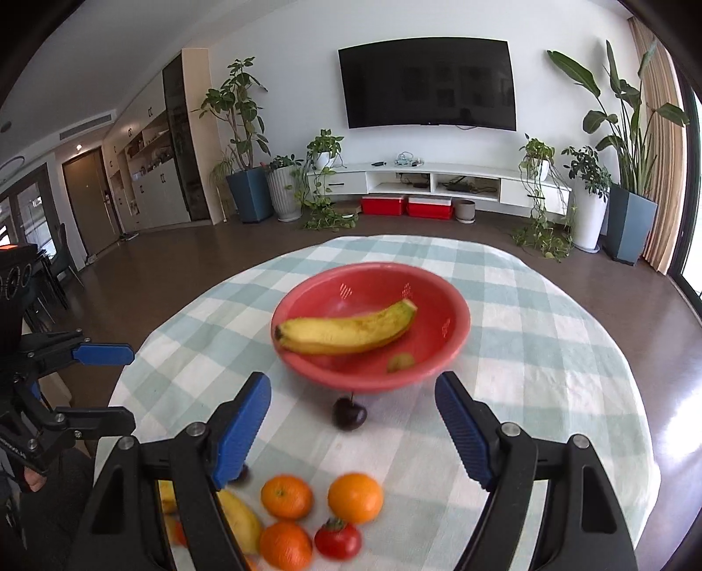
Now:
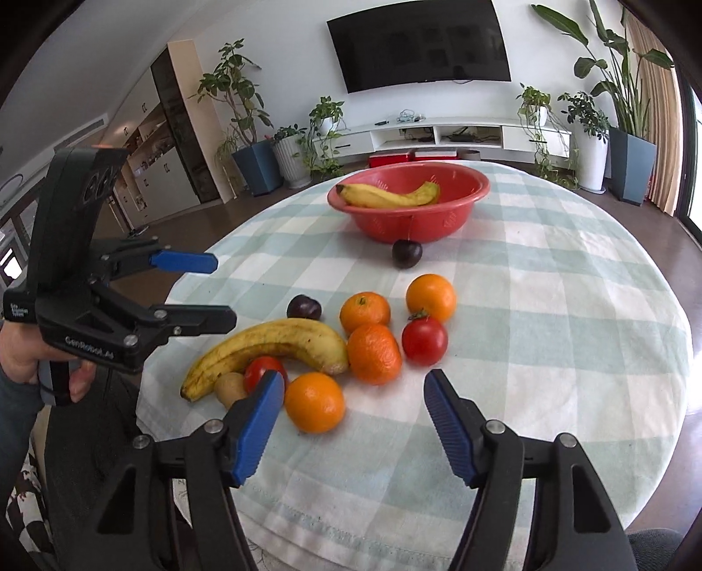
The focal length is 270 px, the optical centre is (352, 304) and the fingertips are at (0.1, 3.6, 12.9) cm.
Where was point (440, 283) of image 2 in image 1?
[366, 488]
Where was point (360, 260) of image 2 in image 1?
[301, 402]
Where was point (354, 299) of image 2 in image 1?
[274, 485]
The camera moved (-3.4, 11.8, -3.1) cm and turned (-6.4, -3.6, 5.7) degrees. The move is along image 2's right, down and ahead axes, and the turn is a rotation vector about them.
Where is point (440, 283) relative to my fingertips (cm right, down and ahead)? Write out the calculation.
Same point in image 1: (366, 488)
Lens distortion: too large to triangulate
Estimated depth ≈ 18.5 cm
Right of the camera ≈ 6.3 cm
Down from the camera ≈ -1.5 cm
Offset = (right, down, depth) - fingertips = (6.3, -1.5, 18.5) - (0.1, 3.6, 12.9) = (6.2, -5.1, 5.6) cm
Is that point where the fingertips would close? no
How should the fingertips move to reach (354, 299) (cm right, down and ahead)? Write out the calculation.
Same point in image 1: (274, 485)
Lens distortion: too large to triangulate
Estimated depth ≈ 20.0 cm
Right of the camera = (x - centre x) × depth / focal length = (354 - 352) × 20.0 / 270 = 0.1 cm
Down from the camera = (y - centre y) × depth / focal length = (299 - 304) × 20.0 / 270 = -0.4 cm
Offset = (right, down, depth) - fingertips = (0.1, -0.4, 20.0) - (0.1, 3.6, 12.9) = (0.0, -4.0, 7.1) cm
Is that point where the fingertips would close? no
